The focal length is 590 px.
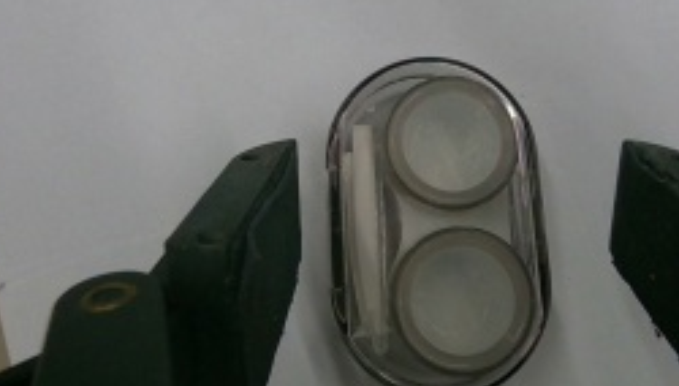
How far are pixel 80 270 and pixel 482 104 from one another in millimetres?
90

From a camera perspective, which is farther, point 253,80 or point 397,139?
point 253,80

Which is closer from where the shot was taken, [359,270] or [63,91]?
[359,270]

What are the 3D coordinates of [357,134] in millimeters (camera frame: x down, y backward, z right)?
(-12, -118, 4)

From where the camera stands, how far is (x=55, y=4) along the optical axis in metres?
0.14

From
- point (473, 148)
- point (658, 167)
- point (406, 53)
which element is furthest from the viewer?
point (406, 53)

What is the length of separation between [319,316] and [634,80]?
89 mm

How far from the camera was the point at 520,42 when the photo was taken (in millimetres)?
132

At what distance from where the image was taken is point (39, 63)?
13.8cm

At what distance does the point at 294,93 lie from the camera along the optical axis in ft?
0.44

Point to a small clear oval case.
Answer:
[438,229]

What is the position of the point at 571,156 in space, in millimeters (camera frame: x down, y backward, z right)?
(-8, -128, 52)

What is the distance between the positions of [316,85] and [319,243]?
3.5cm

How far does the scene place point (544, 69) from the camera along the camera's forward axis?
13.1 cm

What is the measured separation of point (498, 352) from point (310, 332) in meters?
0.04

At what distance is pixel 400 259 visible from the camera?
0.369ft

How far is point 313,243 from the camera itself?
12.9 cm

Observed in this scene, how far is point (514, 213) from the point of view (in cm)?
11.2
